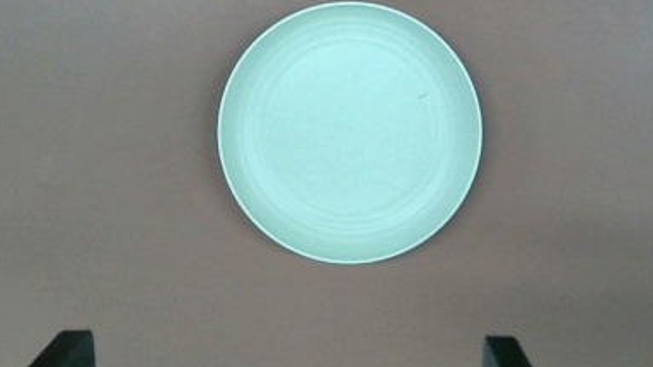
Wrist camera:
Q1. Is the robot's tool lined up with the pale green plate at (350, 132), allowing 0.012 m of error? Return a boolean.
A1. False

